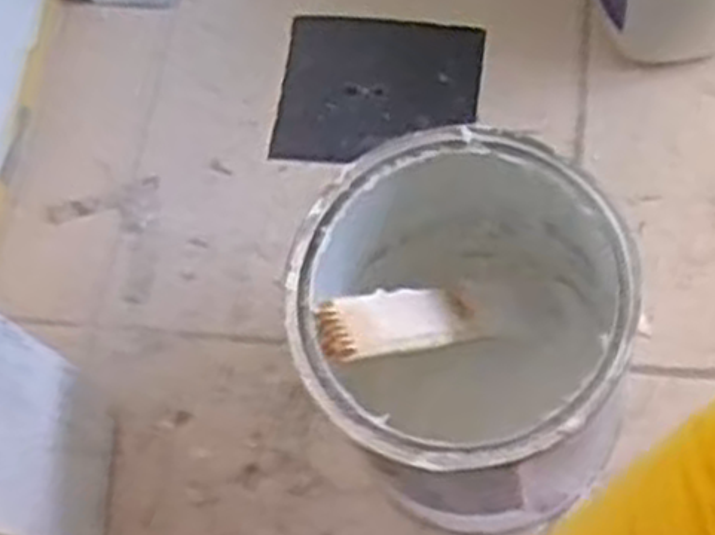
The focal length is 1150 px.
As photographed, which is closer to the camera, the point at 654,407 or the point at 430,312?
the point at 430,312

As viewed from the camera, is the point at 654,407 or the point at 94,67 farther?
the point at 94,67

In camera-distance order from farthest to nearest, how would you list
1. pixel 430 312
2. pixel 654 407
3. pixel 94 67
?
pixel 94 67 → pixel 654 407 → pixel 430 312

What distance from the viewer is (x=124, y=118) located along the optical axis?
33.33 inches

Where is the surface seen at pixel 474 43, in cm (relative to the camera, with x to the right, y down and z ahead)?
(8.4, -16.1, 81.7)

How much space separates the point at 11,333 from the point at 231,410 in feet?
0.59

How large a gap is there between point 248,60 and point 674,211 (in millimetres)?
331

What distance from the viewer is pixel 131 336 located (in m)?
0.79

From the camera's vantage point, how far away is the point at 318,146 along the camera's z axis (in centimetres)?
82.2

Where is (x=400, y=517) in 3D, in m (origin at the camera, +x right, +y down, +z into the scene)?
(0.028, 0.151, 0.717)

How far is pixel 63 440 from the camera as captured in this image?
0.69 metres

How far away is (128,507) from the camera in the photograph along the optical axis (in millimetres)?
751

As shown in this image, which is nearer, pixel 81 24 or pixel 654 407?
pixel 654 407

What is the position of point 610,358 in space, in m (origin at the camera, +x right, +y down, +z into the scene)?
(0.117, 0.042, 0.526)

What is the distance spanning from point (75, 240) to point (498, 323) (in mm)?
318

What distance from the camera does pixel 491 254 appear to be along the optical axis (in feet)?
2.38

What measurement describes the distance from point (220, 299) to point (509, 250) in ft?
0.65

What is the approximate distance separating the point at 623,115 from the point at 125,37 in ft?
1.22

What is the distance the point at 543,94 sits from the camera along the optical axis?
0.79 m

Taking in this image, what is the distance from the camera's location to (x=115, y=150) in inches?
33.08

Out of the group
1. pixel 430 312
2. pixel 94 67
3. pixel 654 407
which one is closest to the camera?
pixel 430 312

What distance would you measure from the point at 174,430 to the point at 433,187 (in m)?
0.24

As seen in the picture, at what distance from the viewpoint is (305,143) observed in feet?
2.71
